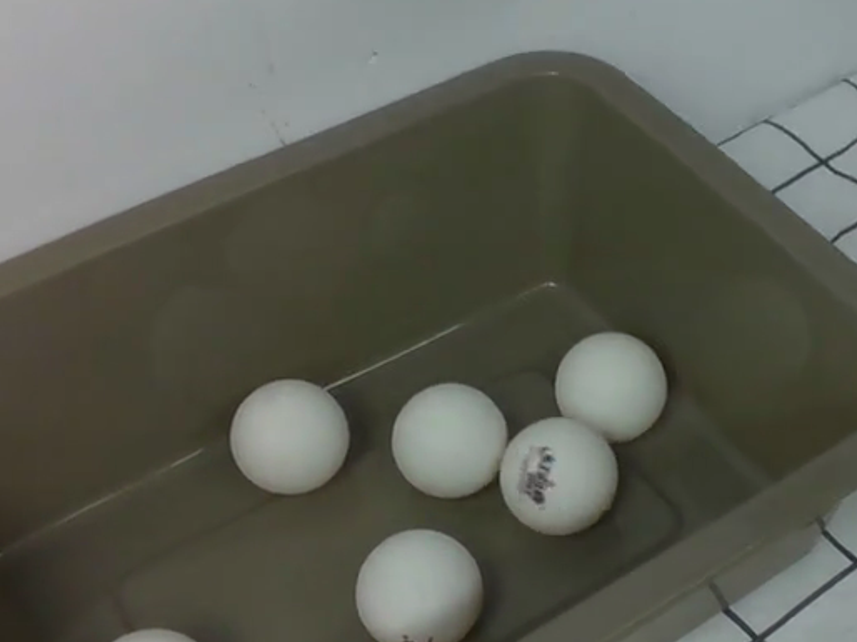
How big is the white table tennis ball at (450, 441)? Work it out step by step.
Real size ≈ 3.9 cm
Edge pixels: (392, 441), (506, 441)
Size in pixels = 506 - 392 = 114 px
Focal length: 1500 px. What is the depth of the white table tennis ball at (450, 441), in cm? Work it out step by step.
Distance = focal length × real size / size in pixels = 1500 × 3.9 / 114 = 51.3 cm
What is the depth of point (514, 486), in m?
0.505
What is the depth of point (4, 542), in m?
0.515
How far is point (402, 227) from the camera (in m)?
0.548
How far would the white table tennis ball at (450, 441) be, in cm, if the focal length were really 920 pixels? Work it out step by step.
Distance = focal length × real size / size in pixels = 920 × 3.9 / 114 = 31.5 cm
